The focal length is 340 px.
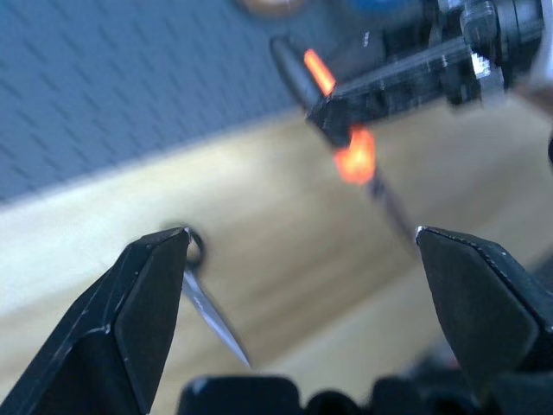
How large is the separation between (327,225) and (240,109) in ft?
0.514

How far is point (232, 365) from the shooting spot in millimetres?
251

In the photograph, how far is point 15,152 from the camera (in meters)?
0.275

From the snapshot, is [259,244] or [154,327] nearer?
[154,327]

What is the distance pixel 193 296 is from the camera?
27.7 centimetres

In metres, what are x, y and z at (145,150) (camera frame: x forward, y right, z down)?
(0.343, -0.132, -0.060)

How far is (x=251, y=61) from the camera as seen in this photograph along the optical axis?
0.333 meters

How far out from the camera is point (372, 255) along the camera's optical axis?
32.1 cm

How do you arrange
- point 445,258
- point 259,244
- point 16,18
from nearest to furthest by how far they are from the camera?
point 445,258
point 16,18
point 259,244

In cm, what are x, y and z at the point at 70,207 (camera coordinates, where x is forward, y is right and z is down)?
(31.5, -19.2, -0.2)

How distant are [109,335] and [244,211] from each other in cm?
27.5

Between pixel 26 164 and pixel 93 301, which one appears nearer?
pixel 93 301

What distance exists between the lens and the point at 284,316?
10.97 inches

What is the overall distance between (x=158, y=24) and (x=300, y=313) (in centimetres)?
25.6

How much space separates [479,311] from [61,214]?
33.6 cm

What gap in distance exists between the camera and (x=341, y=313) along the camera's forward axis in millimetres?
286

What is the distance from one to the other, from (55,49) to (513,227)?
0.445 m

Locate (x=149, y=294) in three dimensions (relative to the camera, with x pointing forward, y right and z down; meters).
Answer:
(0.074, -0.028, 0.018)

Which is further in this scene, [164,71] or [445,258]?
[164,71]

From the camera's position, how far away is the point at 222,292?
0.928ft

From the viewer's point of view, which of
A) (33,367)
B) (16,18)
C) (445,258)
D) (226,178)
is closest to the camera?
(33,367)

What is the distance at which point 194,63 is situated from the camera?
302 millimetres

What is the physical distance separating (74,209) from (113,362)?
0.298m
